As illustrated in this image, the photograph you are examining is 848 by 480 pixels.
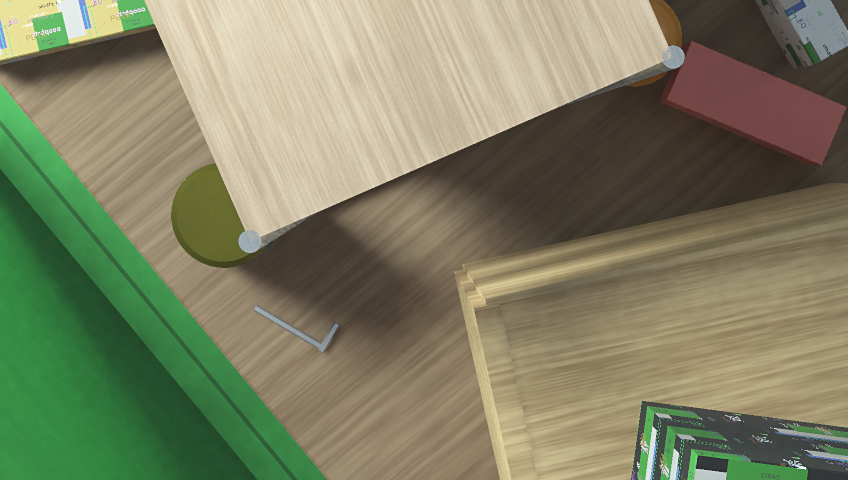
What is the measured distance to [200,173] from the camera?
155.7 centimetres

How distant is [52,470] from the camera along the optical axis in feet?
5.577

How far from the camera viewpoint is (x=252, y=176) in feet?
3.269

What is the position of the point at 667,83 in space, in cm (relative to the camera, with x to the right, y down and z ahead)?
(16.3, -10.5, 167.6)

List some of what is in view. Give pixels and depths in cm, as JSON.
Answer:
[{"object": "hex key", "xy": [299, 332], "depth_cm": 167.7}]

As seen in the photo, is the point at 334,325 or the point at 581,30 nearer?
the point at 581,30

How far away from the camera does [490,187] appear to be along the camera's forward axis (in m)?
1.680

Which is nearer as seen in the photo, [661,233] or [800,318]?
[800,318]

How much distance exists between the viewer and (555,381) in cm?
125.7

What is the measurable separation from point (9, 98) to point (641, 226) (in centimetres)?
104.6

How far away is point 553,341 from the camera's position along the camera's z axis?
1256 millimetres

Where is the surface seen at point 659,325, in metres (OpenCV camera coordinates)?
(0.119, 0.043, 1.257)

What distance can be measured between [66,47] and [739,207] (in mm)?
456

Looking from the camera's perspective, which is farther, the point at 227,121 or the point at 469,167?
the point at 469,167

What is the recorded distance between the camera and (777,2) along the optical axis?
62.99 inches

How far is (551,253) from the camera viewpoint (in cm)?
156.2

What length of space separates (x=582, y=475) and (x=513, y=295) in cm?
9.7

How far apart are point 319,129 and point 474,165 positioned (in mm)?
688
